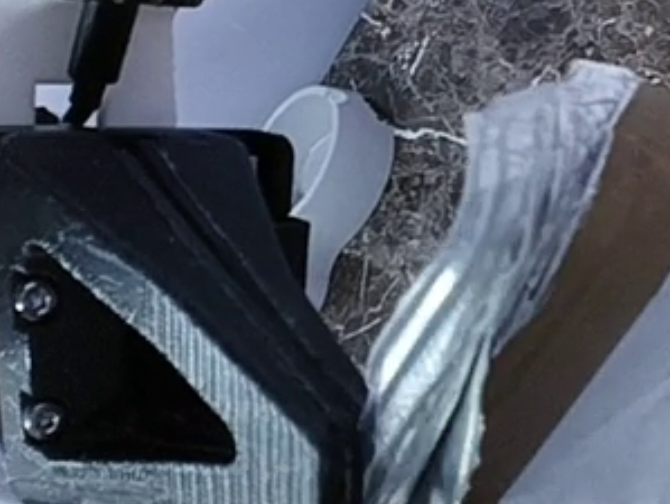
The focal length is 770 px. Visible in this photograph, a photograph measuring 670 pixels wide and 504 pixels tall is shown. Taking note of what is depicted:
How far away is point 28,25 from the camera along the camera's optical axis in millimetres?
142

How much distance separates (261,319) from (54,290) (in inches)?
1.62

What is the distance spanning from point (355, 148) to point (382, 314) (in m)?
0.138

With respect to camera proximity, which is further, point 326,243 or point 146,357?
point 326,243

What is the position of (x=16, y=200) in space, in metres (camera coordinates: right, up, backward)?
(-0.050, 0.008, -0.114)

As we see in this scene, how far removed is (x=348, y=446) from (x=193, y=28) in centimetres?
71.1

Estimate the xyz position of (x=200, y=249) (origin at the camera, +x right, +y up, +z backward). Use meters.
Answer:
(-0.019, 0.000, -0.107)

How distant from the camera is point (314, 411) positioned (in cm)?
8.6

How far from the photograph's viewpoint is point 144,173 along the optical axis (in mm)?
121

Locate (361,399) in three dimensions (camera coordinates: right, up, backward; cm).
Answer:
(0.3, -1.8, -9.0)

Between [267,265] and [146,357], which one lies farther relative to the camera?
[146,357]

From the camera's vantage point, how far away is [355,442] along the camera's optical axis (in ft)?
0.280

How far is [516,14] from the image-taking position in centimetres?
57.7

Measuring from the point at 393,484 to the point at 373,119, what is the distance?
57.5 cm

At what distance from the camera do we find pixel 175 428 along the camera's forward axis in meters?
0.129

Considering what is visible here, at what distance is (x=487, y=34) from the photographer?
1.959 feet

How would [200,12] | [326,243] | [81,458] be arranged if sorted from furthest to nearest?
[200,12] → [326,243] → [81,458]

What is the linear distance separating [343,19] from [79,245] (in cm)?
73.6

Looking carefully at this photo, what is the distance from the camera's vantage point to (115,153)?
12.3 cm

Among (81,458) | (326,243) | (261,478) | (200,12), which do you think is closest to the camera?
(261,478)

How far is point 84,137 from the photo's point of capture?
0.125 meters

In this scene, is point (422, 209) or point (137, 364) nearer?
point (137, 364)
